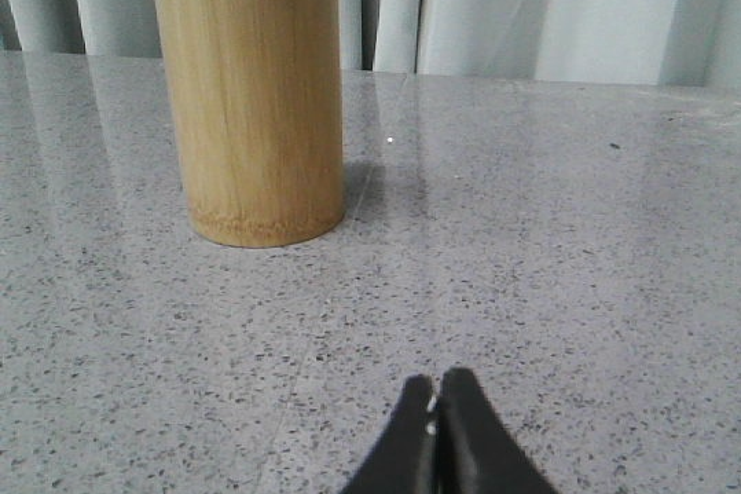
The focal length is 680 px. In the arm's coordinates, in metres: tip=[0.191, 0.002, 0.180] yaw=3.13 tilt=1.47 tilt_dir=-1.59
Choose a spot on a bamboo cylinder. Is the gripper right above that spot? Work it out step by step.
Bamboo cylinder: pixel (252, 91)
Where the gripper would land: below the picture
Offset right in the picture ~ -0.082 m
Offset up in the picture ~ 0.199 m
Picture right, in the arm's axes = (cos(yaw), sin(yaw)) = (cos(3.13), sin(3.13)) = (-1.000, 0.012)
Picture up, in the arm's axes = (-sin(yaw), cos(yaw)) = (-0.012, -1.000)
Move = offset right * picture right + offset up * picture up = -0.082 * (-1.000, 0.012) + 0.199 * (-0.012, -1.000) = (0.080, -0.200) m
Goal = tip + move = (0.191, 0.002) + (0.080, -0.200) = (0.271, -0.198) m
Length of the move = sqrt(0.080**2 + (-0.200)**2) = 0.215 m
Lined up (within 0.02 m)? 0.215 >= 0.02, so no
